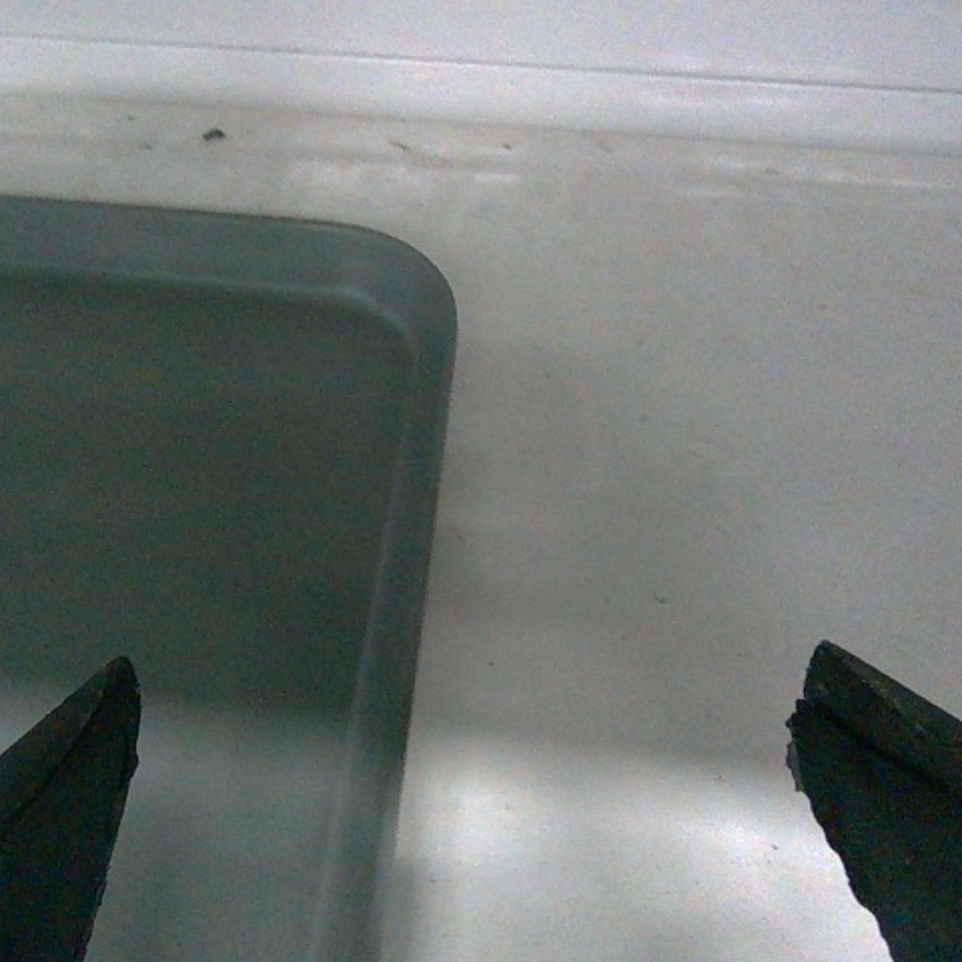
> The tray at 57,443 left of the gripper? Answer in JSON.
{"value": true}
